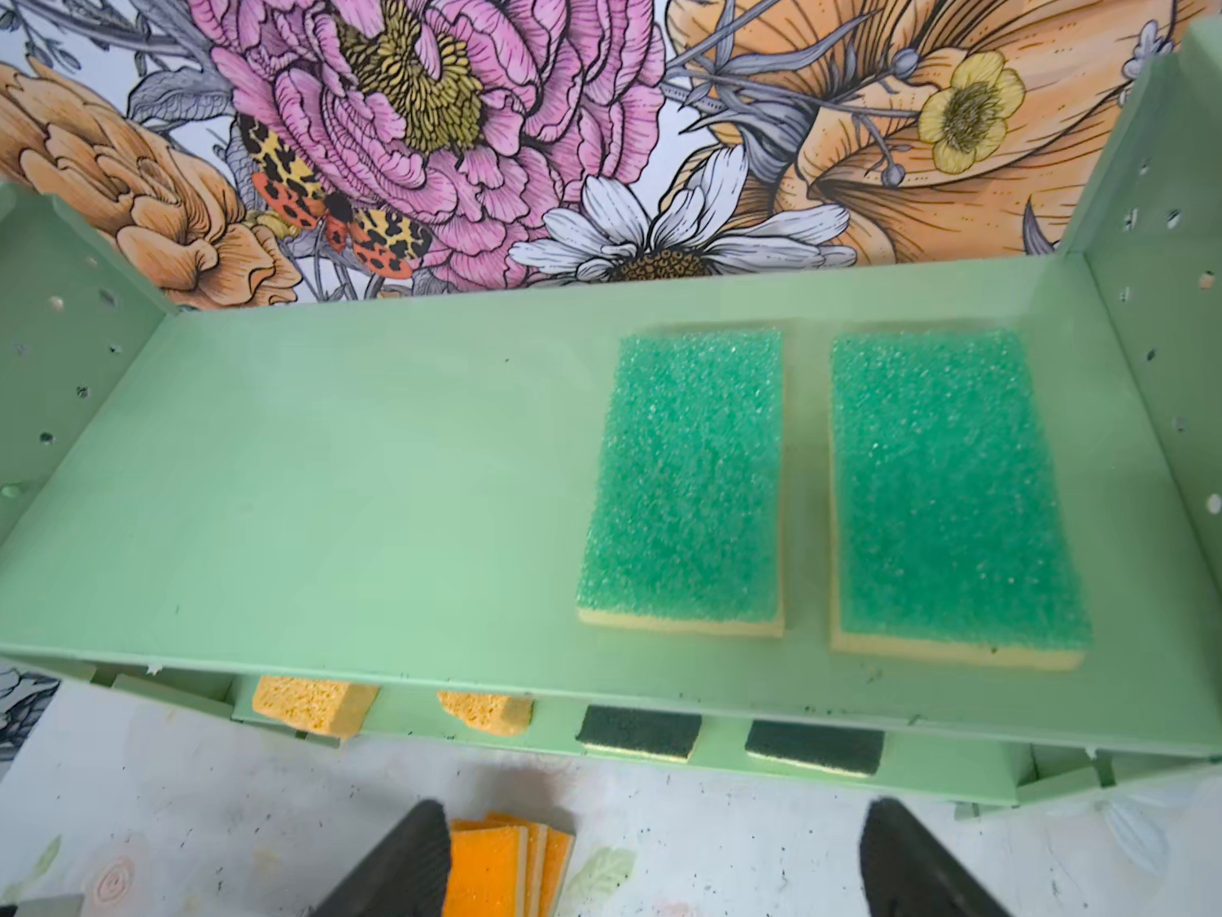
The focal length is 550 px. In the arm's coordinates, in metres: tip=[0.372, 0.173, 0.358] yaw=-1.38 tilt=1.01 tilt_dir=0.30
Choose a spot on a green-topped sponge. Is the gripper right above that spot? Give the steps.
Green-topped sponge: pixel (955, 578)
Going straight down, the gripper lands at: (731, 853)
Gap right in the picture ≈ 0.082 m
Gap up in the picture ≈ 0.063 m
Picture right, in the arm's axes = (cos(yaw), sin(yaw)) = (cos(-1.38), sin(-1.38)) = (0.190, -0.982)
Picture up, in the arm's axes = (-sin(yaw), cos(yaw)) = (0.982, 0.190)
Move = gap right × picture right + gap up × picture up = 0.082 × (0.190, -0.982) + 0.063 × (0.982, 0.190) = (0.077, -0.069) m
Goal = tip + move = (0.372, 0.173) + (0.077, -0.069) = (0.449, 0.104) m
Length of the move = √(0.077² + (-0.069)²) = 0.103 m
Lined up (within 0.02 m)? 0.103 ≥ 0.02, so no
